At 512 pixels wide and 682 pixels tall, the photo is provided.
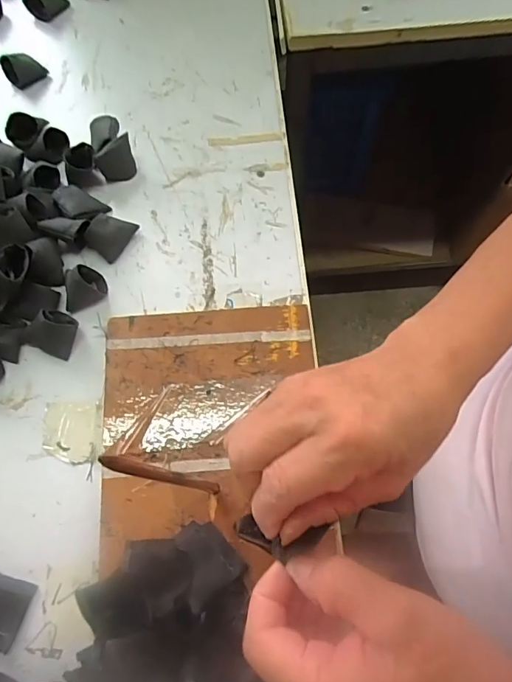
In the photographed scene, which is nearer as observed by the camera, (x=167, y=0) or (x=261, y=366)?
(x=261, y=366)

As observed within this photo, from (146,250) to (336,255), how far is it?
0.715 m

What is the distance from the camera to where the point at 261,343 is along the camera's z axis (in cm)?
39.7

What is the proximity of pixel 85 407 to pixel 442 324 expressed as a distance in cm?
29.5

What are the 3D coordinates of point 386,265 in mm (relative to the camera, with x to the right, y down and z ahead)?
(316, -181, 1125)

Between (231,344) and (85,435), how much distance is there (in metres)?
0.145

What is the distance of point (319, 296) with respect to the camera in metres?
1.239

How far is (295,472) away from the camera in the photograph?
0.585ft

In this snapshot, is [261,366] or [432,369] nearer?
[432,369]

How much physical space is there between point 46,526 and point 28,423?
0.087 meters

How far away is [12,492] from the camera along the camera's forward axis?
0.367m

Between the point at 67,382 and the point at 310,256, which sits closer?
the point at 67,382

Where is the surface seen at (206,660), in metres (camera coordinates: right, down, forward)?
(-0.033, 0.217, 0.298)

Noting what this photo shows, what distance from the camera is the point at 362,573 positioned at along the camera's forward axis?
0.178 meters

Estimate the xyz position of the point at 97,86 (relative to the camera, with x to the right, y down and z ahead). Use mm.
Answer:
(-174, -279, 522)

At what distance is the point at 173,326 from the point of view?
1.325ft

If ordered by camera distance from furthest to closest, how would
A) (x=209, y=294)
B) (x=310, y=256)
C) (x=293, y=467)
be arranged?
(x=310, y=256), (x=209, y=294), (x=293, y=467)

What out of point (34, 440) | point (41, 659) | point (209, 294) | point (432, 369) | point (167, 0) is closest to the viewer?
point (432, 369)

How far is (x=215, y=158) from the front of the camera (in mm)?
485

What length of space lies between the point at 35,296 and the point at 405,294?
1047mm

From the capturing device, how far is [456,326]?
0.229 metres

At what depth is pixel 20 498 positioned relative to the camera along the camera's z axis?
36.5 cm

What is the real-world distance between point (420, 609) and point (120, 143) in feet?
1.502
